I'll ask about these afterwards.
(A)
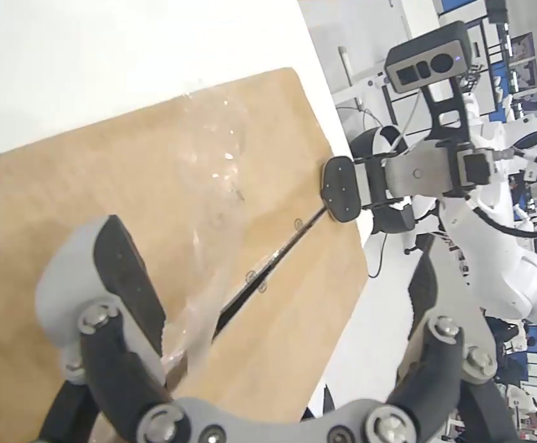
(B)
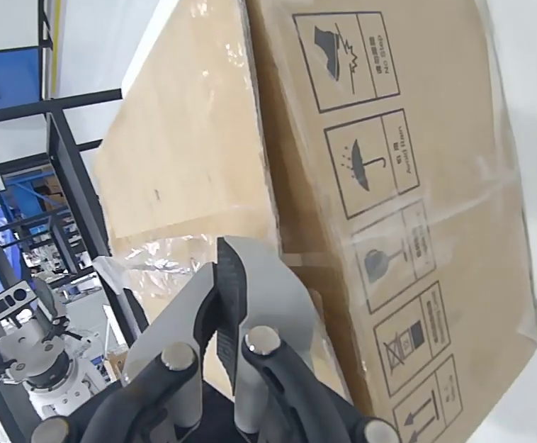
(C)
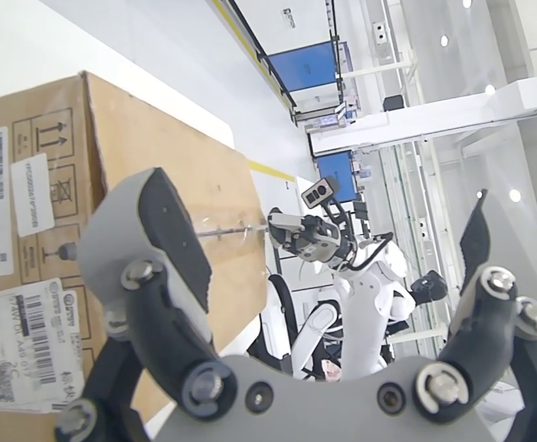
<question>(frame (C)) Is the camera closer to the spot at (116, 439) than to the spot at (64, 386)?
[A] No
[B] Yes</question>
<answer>B</answer>
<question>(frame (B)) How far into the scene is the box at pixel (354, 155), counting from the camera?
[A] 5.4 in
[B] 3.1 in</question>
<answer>A</answer>
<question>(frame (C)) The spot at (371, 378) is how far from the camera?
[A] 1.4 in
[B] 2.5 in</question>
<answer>B</answer>
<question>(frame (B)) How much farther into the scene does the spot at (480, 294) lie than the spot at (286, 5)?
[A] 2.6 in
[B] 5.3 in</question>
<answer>A</answer>
